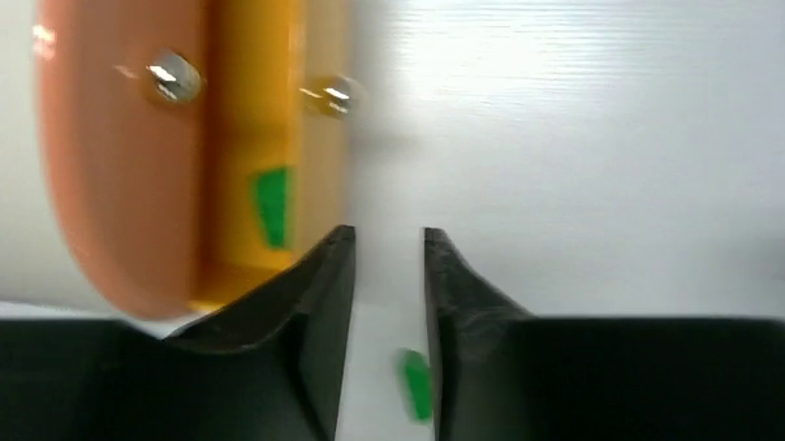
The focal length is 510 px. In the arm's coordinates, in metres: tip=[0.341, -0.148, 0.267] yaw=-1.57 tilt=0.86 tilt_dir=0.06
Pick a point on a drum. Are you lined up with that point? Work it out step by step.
Drum: at (117, 122)
Where the gripper would land if it went straight down: (427, 194)
Offset right in the image ~ -0.102 m
Offset up in the image ~ 0.037 m
Image right, in the arm's axes = (cos(yaw), sin(yaw)) = (cos(-1.57), sin(-1.57)) = (0.001, -1.000)
Image up, in the arm's axes = (-sin(yaw), cos(yaw)) = (1.000, 0.001)
Move = offset right * image right + offset up * image up = -0.102 * (0.001, -1.000) + 0.037 * (1.000, 0.001) = (0.037, 0.102) m
Goal = tip + move = (0.341, -0.148) + (0.037, 0.102) = (0.378, -0.046) m
Length of the move = sqrt(0.037**2 + 0.102**2) = 0.109 m
Lined up (within 0.02 m)? 0.109 >= 0.02, so no
